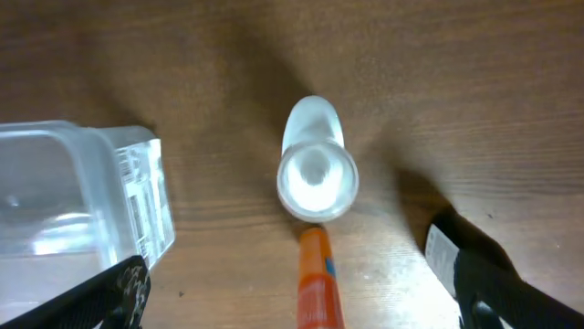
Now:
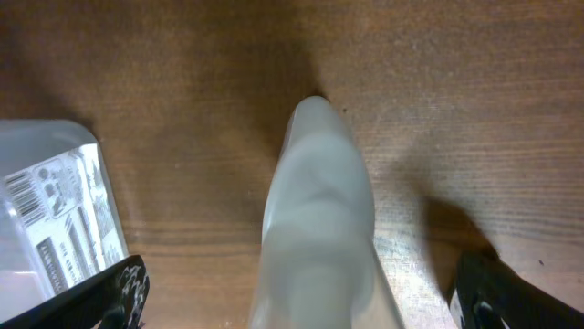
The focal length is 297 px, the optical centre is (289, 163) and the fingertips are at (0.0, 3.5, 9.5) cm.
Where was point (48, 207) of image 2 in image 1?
[135, 175]
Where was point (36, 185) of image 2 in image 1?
[129, 158]
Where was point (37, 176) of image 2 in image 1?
[130, 154]
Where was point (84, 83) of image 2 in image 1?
[151, 100]
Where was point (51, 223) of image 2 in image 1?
[136, 185]
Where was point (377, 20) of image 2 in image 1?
[347, 47]
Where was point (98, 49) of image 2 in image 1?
[162, 78]
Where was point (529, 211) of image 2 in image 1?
[473, 175]
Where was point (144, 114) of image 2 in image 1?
[192, 119]
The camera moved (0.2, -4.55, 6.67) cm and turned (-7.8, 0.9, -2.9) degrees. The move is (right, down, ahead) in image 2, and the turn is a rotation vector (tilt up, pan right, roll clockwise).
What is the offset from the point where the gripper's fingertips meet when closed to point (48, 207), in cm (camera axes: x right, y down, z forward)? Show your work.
Match in image 1: (135, 175)
Lens distortion: small
With the camera's turn undone = (135, 175) rotated by (7.8, -0.9, 2.9) degrees = (129, 126)
Shift in x = 129 - 48 = 81 px
Pixels from centre = 129 - 289 = -160 px
Depth = (focal length * move right - pixels from centre * move ahead) / shift = (297 * 0.2 - (-160) * 6.67) / 81 = (59.4 - (-1067.2)) / 81 = 1126.6 / 81 = 13.9 cm
Right of the camera = (x - centre x) * depth / focal length = (48 - 289) * 13.9 / 297 = -11.3 cm
Down from the camera = (y - centre y) * depth / focal length = (207 - 163) * 13.9 / 297 = 2.1 cm
Offset = (right, down, depth) - fingertips = (-11.3, 2.1, 13.9) - (0.0, 3.5, 9.5) = (-11.3, -1.4, 4.4) cm
Between the fingers? no
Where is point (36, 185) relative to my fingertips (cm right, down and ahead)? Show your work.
Match in image 1: (129, 158)
Lens distortion: small
With the camera's turn undone = (129, 158) rotated by (7.8, -0.9, 2.9) degrees = (122, 109)
Shift in x = 122 - 36 = 86 px
Pixels from centre = 122 - 289 = -167 px
Depth = (focal length * move right - pixels from centre * move ahead) / shift = (297 * 0.2 - (-167) * 6.67) / 86 = (59.4 - (-1113.89)) / 86 = 1173.29 / 86 = 13.6 cm
Right of the camera ~ -11.8 cm
Down from the camera ~ 1.0 cm
Offset = (right, down, depth) - fingertips = (-11.8, 1.0, 13.6) - (0.0, 3.5, 9.5) = (-11.8, -2.5, 4.1) cm
Between the fingers? no
